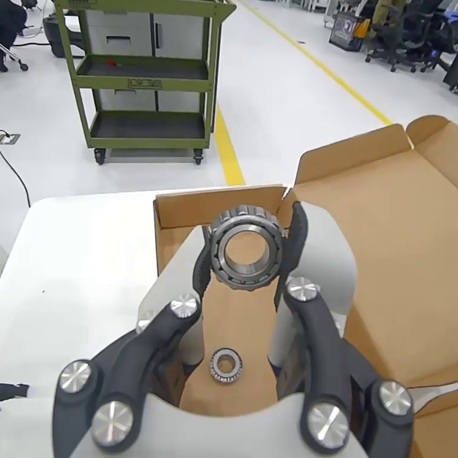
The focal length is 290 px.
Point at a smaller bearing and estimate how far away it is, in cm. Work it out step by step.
Position in the image: (226, 365)
Edge pixels: (226, 347), (226, 383)
Size in the image = 383 - 347 = 36 px
Physical size ≈ 3.8 cm
Distance from the camera = focal length * physical size / size in the image = 290 * 3.8 / 36 = 30.6 cm
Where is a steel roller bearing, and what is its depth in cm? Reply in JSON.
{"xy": [246, 252], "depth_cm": 44.3}
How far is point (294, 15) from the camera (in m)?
4.239
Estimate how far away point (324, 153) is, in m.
0.436
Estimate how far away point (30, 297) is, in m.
0.376
